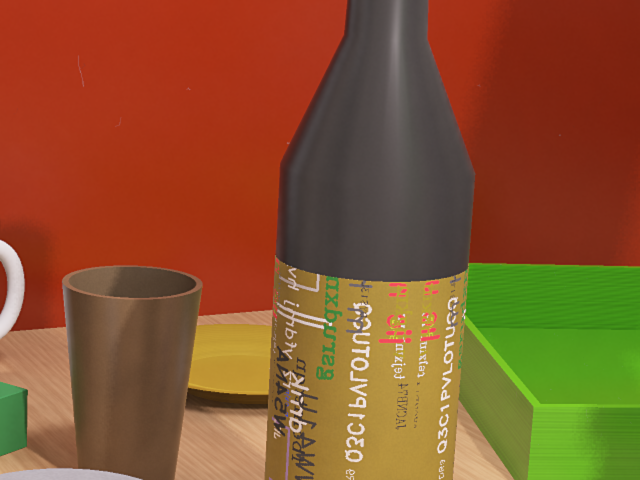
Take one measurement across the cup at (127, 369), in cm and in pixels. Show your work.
Real size ≈ 5.8 cm
Edges: (69, 361), (188, 378)
Size in pixels = √((188 − 69)² + (378 − 361)²) = 120 px
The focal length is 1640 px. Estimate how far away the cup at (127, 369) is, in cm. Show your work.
Distance = focal length × real size / size in pixels = 1640 × 5.8 / 120 = 79.3 cm
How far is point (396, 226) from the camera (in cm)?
60.3
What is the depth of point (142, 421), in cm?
77.9
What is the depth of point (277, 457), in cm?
64.2
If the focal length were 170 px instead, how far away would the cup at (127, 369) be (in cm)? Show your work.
Distance = focal length × real size / size in pixels = 170 × 5.8 / 120 = 8.2 cm
